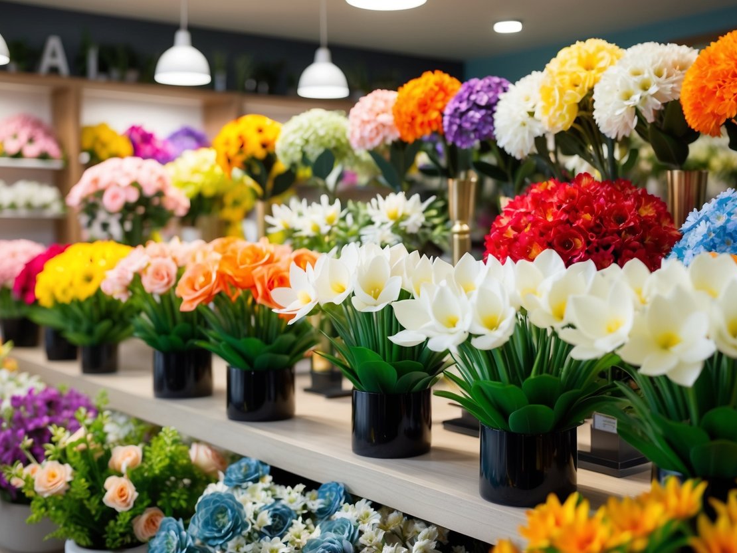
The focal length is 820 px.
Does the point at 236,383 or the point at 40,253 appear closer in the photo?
the point at 236,383

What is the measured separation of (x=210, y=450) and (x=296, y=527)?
0.45 metres

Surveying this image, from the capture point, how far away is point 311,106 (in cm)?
647

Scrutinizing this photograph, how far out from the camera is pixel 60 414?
175cm

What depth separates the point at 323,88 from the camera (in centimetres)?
376

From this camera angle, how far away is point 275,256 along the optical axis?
151cm

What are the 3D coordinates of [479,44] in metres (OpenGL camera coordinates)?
(0.98, 2.04, -7.19)

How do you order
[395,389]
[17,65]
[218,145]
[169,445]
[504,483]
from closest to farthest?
[504,483] < [395,389] < [169,445] < [218,145] < [17,65]

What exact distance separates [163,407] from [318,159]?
2.39 ft

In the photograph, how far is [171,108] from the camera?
6227 millimetres

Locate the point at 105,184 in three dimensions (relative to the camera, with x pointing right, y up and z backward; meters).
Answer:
(-0.79, 0.28, -2.47)

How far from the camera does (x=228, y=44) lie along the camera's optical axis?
21.8 feet

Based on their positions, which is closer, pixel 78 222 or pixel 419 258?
pixel 419 258

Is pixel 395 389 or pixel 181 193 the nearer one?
pixel 395 389

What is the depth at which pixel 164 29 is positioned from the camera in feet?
20.7

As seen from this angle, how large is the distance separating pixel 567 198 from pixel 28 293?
190 centimetres

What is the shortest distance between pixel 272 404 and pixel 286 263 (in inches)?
10.8

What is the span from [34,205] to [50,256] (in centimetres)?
291

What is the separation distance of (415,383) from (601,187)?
1.28 ft

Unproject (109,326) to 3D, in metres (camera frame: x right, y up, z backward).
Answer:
(-0.68, -0.13, -2.16)

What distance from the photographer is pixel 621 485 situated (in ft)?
3.65

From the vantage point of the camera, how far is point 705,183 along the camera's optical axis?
141cm

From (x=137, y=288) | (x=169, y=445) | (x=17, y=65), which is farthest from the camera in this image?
(x=17, y=65)
